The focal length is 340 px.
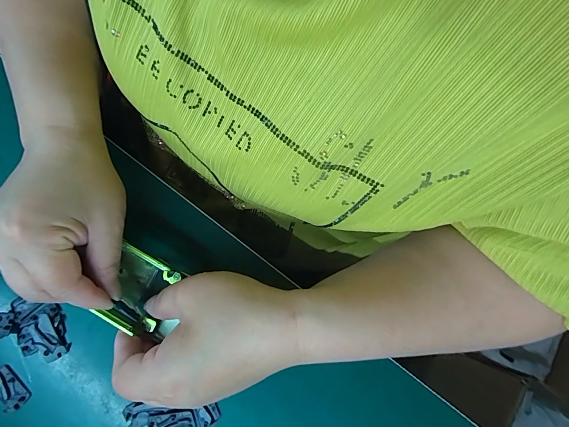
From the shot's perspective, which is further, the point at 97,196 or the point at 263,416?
the point at 263,416

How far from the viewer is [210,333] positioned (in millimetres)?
188

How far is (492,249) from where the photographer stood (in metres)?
0.223

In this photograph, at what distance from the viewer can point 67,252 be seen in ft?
0.620

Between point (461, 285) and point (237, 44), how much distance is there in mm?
199

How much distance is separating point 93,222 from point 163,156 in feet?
0.489

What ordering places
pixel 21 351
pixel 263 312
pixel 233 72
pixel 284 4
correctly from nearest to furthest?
1. pixel 284 4
2. pixel 233 72
3. pixel 263 312
4. pixel 21 351

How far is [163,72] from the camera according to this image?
0.610 feet

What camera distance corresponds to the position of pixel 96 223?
0.669 ft

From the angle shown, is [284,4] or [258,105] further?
[258,105]

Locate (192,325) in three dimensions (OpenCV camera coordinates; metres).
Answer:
(-0.054, 0.065, 0.193)

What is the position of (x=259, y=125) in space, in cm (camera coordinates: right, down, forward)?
(-1.5, -5.0, 18.7)

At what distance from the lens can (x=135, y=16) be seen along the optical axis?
17.8cm

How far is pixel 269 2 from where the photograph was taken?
0.150m

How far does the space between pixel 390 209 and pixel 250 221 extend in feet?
0.561

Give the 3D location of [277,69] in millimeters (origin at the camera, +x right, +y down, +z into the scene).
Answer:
(-5, -74, 171)

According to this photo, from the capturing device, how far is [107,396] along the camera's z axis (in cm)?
24.8

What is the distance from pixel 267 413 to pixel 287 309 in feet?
0.388

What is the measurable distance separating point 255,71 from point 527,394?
0.747 meters

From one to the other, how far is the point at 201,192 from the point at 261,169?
0.164m

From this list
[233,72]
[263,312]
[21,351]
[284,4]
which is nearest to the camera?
[284,4]

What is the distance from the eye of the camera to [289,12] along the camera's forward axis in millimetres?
147

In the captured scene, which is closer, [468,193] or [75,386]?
[468,193]
